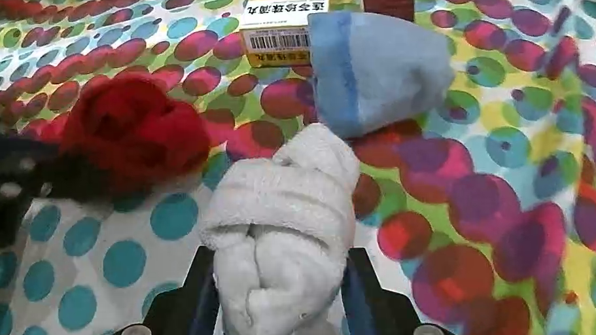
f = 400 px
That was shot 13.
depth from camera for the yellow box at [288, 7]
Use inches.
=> 8.6 inches.
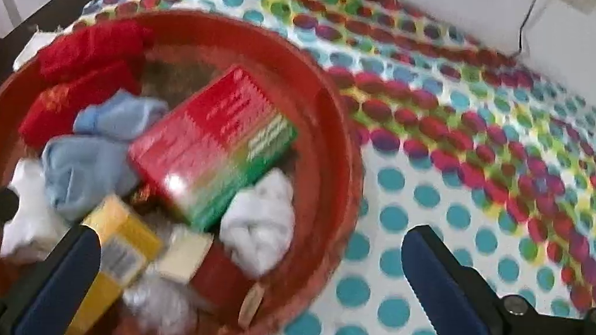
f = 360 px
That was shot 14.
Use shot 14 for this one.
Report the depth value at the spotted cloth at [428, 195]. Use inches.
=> 10.6 inches.
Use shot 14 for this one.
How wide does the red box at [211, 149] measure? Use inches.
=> 2.8 inches.
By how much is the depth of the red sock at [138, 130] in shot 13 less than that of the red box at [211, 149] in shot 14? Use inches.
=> 3.0 inches.
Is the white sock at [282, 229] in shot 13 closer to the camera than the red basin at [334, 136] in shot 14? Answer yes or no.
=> Yes.
